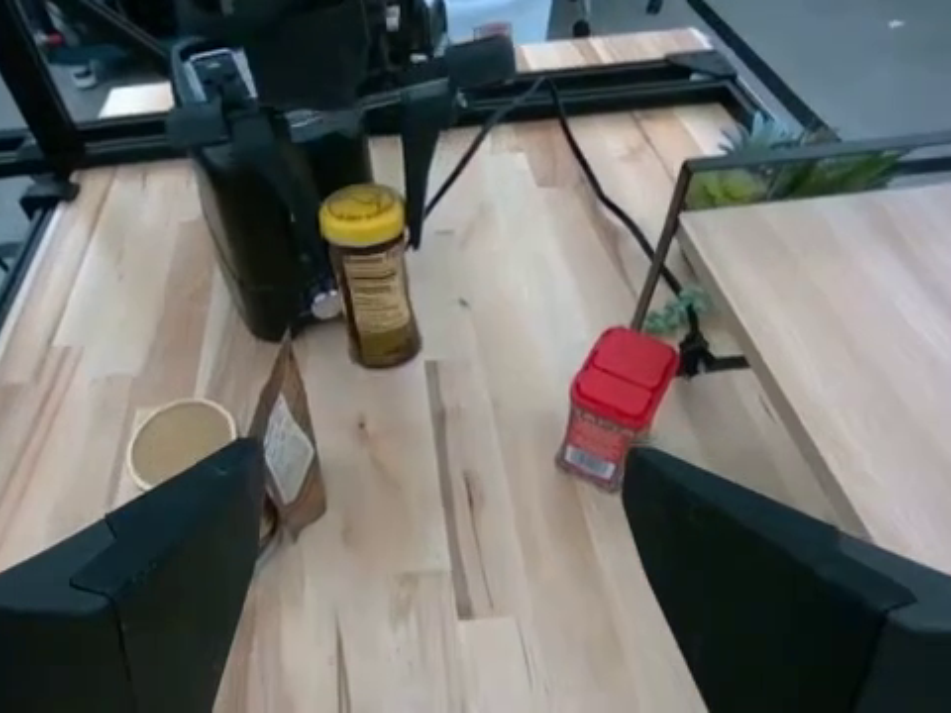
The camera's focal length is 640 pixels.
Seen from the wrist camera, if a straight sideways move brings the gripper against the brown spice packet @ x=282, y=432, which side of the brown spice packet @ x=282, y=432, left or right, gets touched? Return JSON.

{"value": "right"}

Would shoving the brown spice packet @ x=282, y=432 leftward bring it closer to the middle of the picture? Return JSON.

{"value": "no"}

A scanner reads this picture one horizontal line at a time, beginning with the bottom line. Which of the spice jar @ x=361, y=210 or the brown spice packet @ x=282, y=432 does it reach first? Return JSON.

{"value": "the brown spice packet"}

